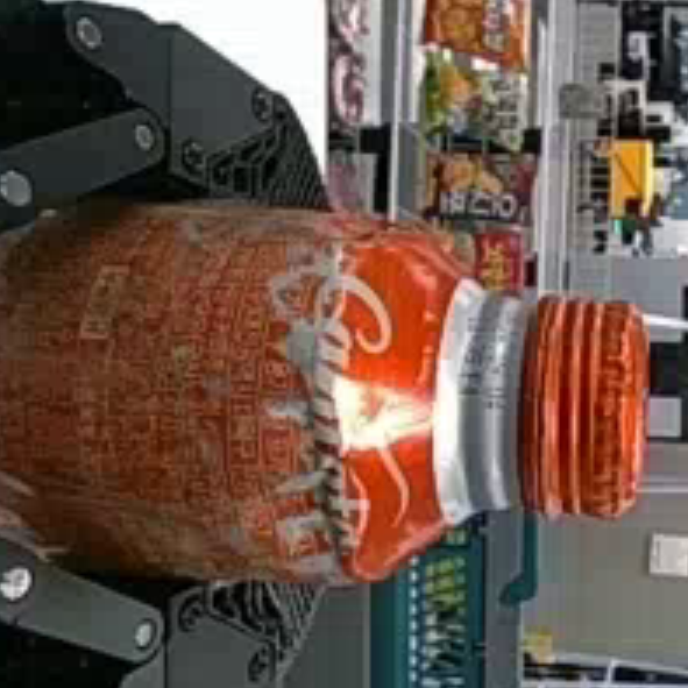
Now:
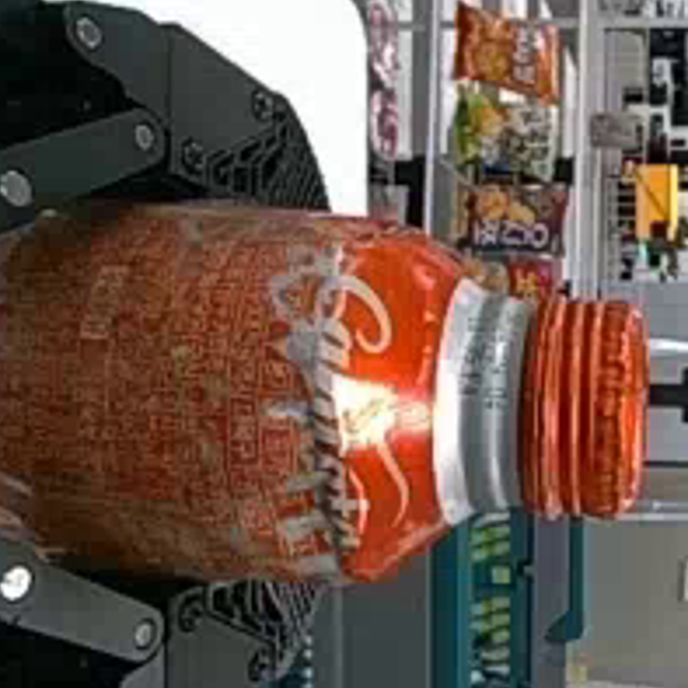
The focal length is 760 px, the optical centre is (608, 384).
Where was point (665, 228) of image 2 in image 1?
[638, 204]
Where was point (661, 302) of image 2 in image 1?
[631, 275]
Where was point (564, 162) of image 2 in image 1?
[532, 132]
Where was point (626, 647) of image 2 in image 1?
[591, 619]
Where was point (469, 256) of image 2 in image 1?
[438, 228]
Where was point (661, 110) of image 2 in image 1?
[637, 84]
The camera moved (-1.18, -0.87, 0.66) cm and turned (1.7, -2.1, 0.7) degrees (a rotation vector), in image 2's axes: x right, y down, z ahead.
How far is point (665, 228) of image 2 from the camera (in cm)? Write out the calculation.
Match in image 1: (638, 204)
Lens distortion: small
Without the rotation = (638, 204) rotated by (-1.7, 2.1, -0.7) degrees = (664, 227)
Parallax in x = 664 - 665 = -1 px, too small to triangulate
Depth ~ 778.0 cm
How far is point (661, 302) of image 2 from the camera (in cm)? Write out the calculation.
Match in image 1: (631, 275)
Lens distortion: small
Without the rotation = (631, 275) rotated by (-1.7, 2.1, -0.7) degrees = (658, 297)
Parallax in y = 297 - 302 = -5 px, too small to triangulate
Depth ~ 220.4 cm
